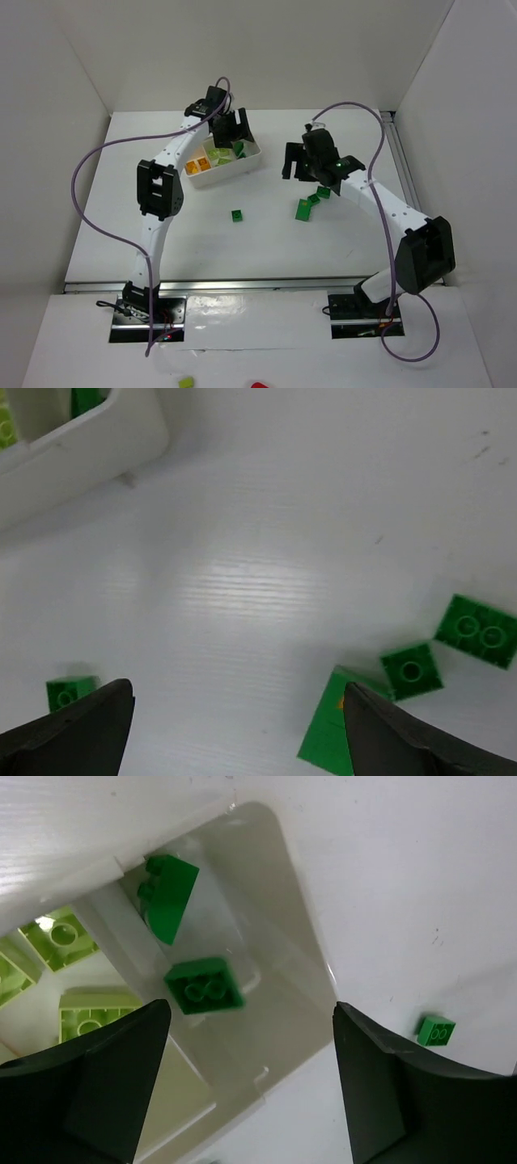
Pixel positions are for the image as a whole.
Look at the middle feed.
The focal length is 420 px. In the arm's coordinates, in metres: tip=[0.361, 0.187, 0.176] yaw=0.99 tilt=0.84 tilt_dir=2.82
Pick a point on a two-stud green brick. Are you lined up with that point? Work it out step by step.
Two-stud green brick: at (482, 629)
Going straight down, the gripper lands at: (308, 649)
Error right in the image ≈ 0.110 m
Error up in the image ≈ 0.017 m
Image right, in the arm's axes = (cos(yaw), sin(yaw)) = (cos(0.99), sin(0.99)) = (0.549, 0.836)
Image up, in the arm's axes = (-sin(yaw), cos(yaw)) = (-0.836, 0.549)
Move = error right × image right + error up × image up = 0.110 × (0.549, 0.836) + 0.017 × (-0.836, 0.549) = (0.046, 0.101) m
New position = tip + move = (0.361, 0.187) + (0.046, 0.101) = (0.407, 0.288) m
Length of the move = √(0.046² + 0.101²) = 0.111 m
Lined up (within 0.02 m)? 0.111 ≥ 0.02, so no
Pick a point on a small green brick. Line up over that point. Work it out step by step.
Small green brick: at (412, 670)
Going straight down, the gripper lands at: (308, 649)
Error right in the image ≈ 0.070 m
Error up in the image ≈ -0.009 m
Image right, in the arm's axes = (cos(yaw), sin(yaw)) = (cos(0.99), sin(0.99)) = (0.549, 0.836)
Image up, in the arm's axes = (-sin(yaw), cos(yaw)) = (-0.836, 0.549)
Move = error right × image right + error up × image up = 0.070 × (0.549, 0.836) + (-0.009) × (-0.836, 0.549) = (0.046, 0.054) m
New position = tip + move = (0.361, 0.187) + (0.046, 0.054) = (0.407, 0.241) m
Length of the move = √(0.046² + 0.054²) = 0.071 m
Lined up before the move (within 0.02 m)? 0.071 ≥ 0.02, so no
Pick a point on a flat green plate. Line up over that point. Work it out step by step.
Flat green plate: at (328, 727)
Going straight down, the gripper lands at: (308, 649)
Error right in the image ≈ 0.019 m
Error up in the image ≈ -0.047 m
Image right, in the arm's axes = (cos(yaw), sin(yaw)) = (cos(0.99), sin(0.99)) = (0.549, 0.836)
Image up, in the arm's axes = (-sin(yaw), cos(yaw)) = (-0.836, 0.549)
Move = error right × image right + error up × image up = 0.019 × (0.549, 0.836) + (-0.047) × (-0.836, 0.549) = (0.050, -0.010) m
New position = tip + move = (0.361, 0.187) + (0.050, -0.010) = (0.411, 0.177) m
Length of the move = √(0.050² + (-0.010)²) = 0.051 m
Lined up before the move (within 0.02 m)? 0.051 ≥ 0.02, so no
